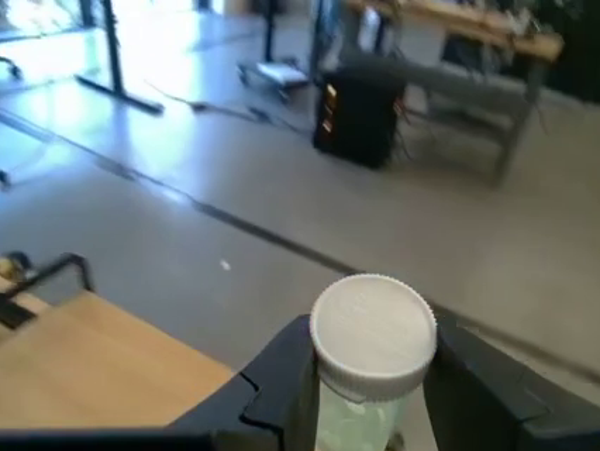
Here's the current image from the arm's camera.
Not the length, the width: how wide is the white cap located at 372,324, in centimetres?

About 2.5 centimetres.

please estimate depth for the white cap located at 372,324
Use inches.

Depth: 3.7 inches.

